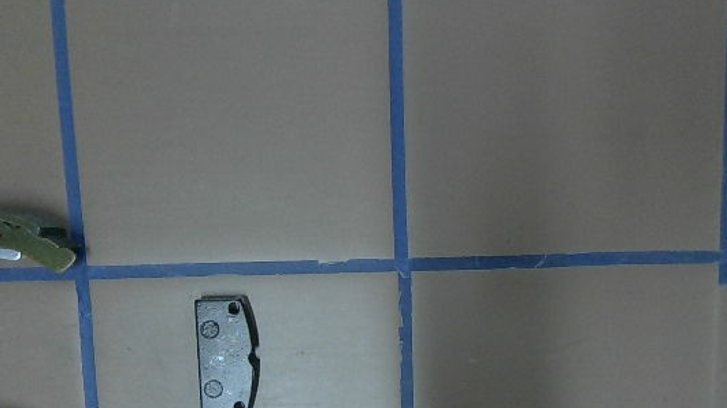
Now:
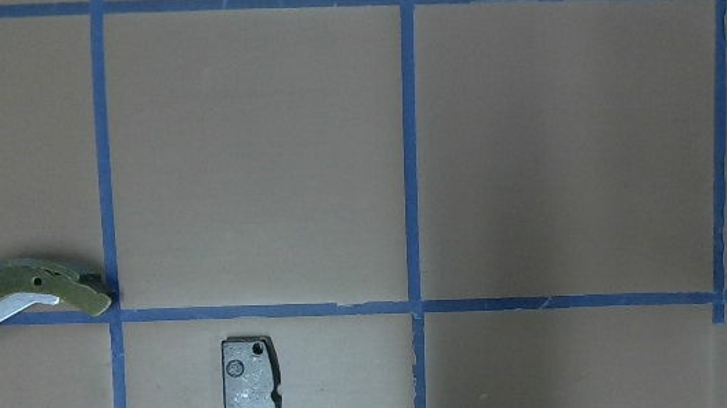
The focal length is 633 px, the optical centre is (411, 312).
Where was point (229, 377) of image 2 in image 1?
[203, 338]
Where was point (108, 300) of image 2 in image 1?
[73, 256]
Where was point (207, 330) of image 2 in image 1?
[179, 289]
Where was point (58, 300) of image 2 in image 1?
[19, 255]
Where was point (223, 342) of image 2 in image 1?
[197, 302]
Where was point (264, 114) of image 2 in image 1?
[239, 54]
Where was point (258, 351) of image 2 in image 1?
[234, 311]
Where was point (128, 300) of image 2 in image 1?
[94, 256]
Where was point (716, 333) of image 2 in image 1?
[721, 294]
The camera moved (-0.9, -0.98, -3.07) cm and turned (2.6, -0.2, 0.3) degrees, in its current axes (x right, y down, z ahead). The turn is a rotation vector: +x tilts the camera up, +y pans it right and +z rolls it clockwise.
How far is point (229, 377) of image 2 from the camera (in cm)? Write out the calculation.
Match in image 1: (203, 338)
Lens distortion: small
Without the rotation = (203, 338) rotated by (-2.6, 0.2, -0.3) degrees = (205, 368)
Parallax in x = 205 − 229 = -24 px
Pixels from centre = 205 − 411 = -206 px
Depth = (focal length × move right − pixels from centre × move ahead) / parallax = (633 × (-0.9) − (-206) × (-3.07)) / (-24) = (-569.7 − 632.42) / (-24) = -1202.12 / (-24) = 50.1 cm
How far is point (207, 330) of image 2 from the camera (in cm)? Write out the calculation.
Match in image 1: (179, 289)
Lens distortion: small
Without the rotation = (179, 289) rotated by (-2.6, 0.2, -0.3) degrees = (182, 319)
Parallax in x = 182 − 207 = -25 px
Pixels from centre = 182 − 411 = -229 px
Depth = (focal length × move right − pixels from centre × move ahead) / parallax = (633 × (-0.9) − (-229) × (-3.07)) / (-25) = (-569.7 − 703.03) / (-25) = -1272.73 / (-25) = 50.9 cm
